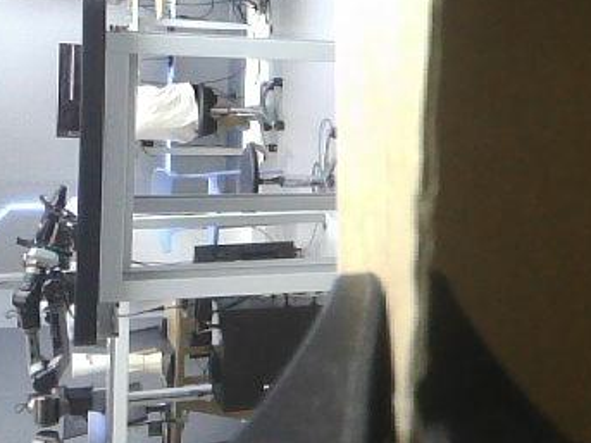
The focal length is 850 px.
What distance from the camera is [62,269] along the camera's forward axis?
2332mm

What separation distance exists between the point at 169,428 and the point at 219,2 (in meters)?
2.83

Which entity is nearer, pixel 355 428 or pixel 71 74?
pixel 355 428

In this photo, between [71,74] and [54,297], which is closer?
[54,297]

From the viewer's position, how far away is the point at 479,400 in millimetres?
84

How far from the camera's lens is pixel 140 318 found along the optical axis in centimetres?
359.5

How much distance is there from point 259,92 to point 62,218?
246.1 centimetres

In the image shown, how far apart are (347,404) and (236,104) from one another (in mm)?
4938

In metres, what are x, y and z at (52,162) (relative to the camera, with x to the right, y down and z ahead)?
(-1.356, -0.342, 4.982)

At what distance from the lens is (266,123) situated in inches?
185.42

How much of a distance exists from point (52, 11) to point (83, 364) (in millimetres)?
2806

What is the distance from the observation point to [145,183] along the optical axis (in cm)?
482.3

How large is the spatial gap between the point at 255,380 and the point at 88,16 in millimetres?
1618

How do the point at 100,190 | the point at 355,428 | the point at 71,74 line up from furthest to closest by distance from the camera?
1. the point at 71,74
2. the point at 100,190
3. the point at 355,428

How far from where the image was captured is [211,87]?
490.7 centimetres

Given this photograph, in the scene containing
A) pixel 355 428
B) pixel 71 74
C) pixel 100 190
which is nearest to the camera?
pixel 355 428

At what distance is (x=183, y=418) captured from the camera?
3.34 m

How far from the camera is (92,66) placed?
1.78 meters

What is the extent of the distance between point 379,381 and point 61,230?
249.2 cm

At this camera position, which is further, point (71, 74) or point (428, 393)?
point (71, 74)

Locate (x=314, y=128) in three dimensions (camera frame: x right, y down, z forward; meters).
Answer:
(0.087, -0.437, 4.010)

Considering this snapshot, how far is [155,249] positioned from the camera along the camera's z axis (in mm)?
3987

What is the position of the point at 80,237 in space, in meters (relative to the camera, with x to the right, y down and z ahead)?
(-0.439, 0.027, 1.838)
